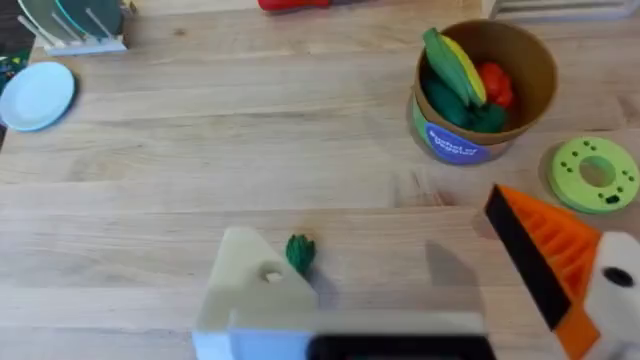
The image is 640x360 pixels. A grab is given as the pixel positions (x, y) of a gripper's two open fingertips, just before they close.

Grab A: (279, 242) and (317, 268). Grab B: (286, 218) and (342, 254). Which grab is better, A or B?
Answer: A

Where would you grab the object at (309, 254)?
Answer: [[286, 267], [316, 233]]

